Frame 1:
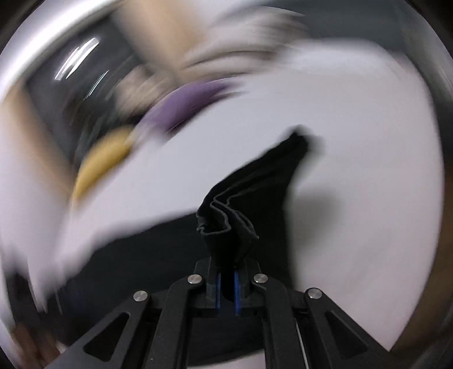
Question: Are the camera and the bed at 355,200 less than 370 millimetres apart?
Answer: yes

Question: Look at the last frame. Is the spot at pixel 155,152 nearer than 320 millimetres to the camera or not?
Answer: no

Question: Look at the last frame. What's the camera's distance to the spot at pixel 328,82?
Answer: 454 millimetres

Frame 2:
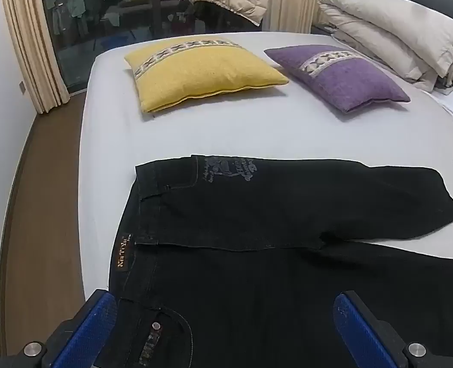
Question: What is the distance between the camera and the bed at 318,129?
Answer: 733 millimetres

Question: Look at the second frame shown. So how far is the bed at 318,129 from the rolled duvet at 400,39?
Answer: 950 millimetres

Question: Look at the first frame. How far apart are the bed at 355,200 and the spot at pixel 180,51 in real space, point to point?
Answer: 2403 millimetres

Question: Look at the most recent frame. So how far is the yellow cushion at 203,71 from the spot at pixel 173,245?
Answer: 548 millimetres

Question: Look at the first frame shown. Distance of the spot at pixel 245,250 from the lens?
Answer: 93 millimetres

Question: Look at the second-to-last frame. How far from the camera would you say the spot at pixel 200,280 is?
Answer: 77 millimetres

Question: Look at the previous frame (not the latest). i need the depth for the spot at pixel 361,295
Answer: 104 millimetres

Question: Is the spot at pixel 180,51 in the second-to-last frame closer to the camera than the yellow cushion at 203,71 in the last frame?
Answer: no

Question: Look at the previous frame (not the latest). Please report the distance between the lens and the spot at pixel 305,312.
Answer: 57 millimetres

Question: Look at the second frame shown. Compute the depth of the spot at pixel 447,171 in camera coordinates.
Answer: 669 millimetres

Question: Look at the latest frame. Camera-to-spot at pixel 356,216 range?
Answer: 496 millimetres

